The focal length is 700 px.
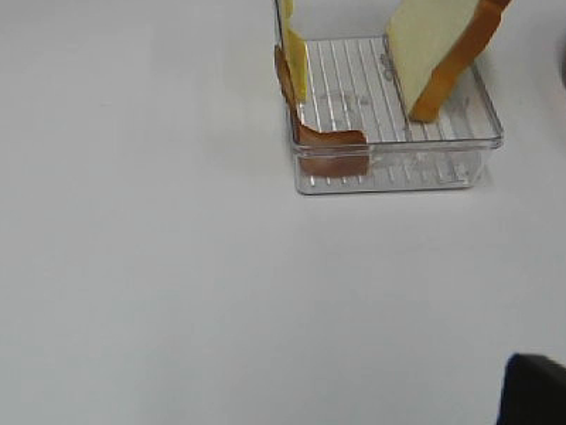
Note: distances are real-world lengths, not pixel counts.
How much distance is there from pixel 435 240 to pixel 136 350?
0.203 m

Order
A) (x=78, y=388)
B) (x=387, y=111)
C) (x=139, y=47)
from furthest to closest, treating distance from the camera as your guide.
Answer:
(x=139, y=47) > (x=387, y=111) > (x=78, y=388)

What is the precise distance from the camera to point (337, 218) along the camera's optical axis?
1.542 feet

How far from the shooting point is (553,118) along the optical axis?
21.40 inches

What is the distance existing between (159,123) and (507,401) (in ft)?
1.429

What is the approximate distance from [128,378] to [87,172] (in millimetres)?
169

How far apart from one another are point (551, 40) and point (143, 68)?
337 mm

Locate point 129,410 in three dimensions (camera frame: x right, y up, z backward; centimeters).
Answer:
(-8.3, -10.7, -37.3)

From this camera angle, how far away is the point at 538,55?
0.593 meters

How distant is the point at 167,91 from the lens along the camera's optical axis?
1.804 ft

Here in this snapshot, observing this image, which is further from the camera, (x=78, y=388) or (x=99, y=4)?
(x=99, y=4)

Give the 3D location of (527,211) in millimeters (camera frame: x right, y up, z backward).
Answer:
(161, 0, -482)

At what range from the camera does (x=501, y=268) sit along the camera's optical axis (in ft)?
1.474

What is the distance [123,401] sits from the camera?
1.232 ft

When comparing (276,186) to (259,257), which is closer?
(259,257)

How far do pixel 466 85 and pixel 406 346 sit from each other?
202mm

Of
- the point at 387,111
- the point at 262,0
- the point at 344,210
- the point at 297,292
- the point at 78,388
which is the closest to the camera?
the point at 78,388

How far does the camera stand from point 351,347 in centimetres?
40.5

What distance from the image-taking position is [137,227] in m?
0.457

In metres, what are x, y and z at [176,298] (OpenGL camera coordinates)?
(-0.065, -0.052, -0.422)

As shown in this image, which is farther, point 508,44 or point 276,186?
point 508,44

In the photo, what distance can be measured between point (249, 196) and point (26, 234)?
15.2 centimetres

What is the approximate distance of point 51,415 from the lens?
14.50 inches
